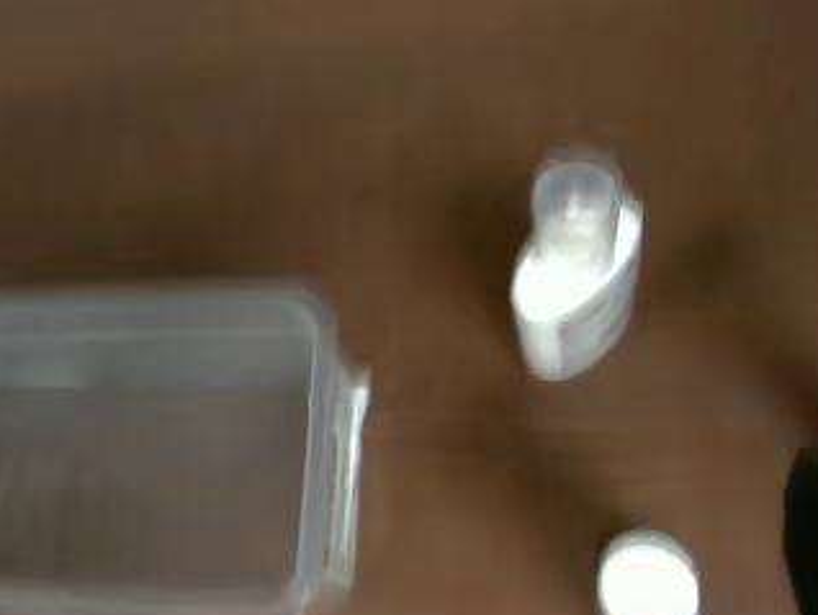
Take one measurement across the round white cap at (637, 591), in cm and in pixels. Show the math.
True size ≈ 2.9 cm
Edges: (598, 591), (698, 591)
Size in pixels = 698 − 598 = 100 px
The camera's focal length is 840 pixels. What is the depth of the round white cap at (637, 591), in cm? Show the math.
Depth = focal length × true size ÷ size in pixels = 840 × 2.9 ÷ 100 = 24.4 cm
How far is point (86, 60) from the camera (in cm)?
59.1
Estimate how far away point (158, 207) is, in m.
0.517
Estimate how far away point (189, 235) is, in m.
0.500
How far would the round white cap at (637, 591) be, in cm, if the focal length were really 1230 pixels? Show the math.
Depth = focal length × true size ÷ size in pixels = 1230 × 2.9 ÷ 100 = 35.7 cm
